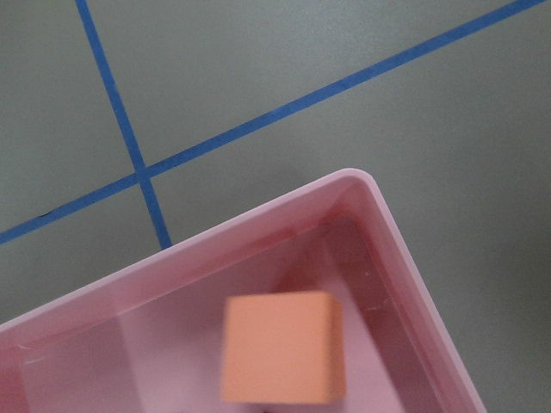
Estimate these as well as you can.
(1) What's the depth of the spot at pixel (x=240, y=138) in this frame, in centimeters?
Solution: about 33.1 cm
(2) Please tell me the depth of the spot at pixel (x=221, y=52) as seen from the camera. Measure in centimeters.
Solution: about 34.5 cm
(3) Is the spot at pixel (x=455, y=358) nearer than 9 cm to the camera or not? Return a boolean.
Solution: false
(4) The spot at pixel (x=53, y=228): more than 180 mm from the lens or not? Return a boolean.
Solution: true
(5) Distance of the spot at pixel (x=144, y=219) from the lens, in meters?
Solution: about 0.335 m
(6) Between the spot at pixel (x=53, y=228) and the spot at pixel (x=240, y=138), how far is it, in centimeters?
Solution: about 18.2 cm
